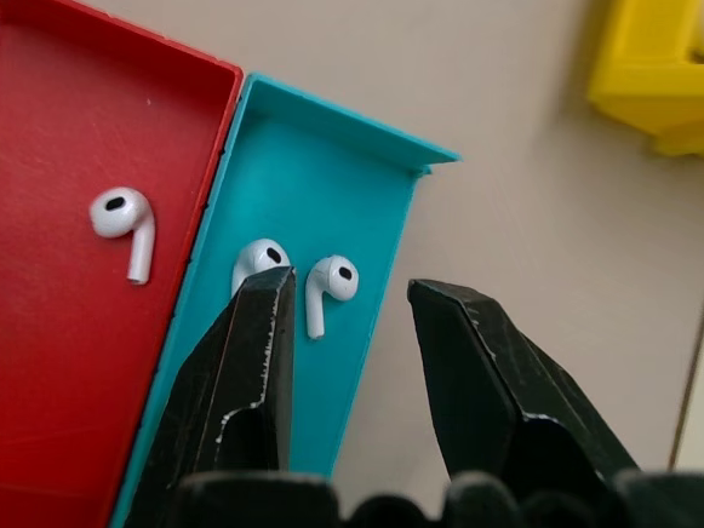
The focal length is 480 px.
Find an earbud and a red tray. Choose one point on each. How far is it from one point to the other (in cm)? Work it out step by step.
Earbud: at (120, 211), depth ≈ 13.9 cm
Red tray: at (90, 104), depth ≈ 14.5 cm
Difference in the image plane ≈ 3.6 cm
Depth difference = 14.5 − 13.9 = 0.6 cm
Total distance = √(difference in the image plane² + depth difference²) = √(3.6² + 0.6²) = 3.6 cm
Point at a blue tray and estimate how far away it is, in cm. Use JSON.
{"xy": [319, 179], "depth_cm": 16.5}
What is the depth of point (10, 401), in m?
0.145
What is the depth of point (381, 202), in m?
0.171
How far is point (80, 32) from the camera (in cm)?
13.4
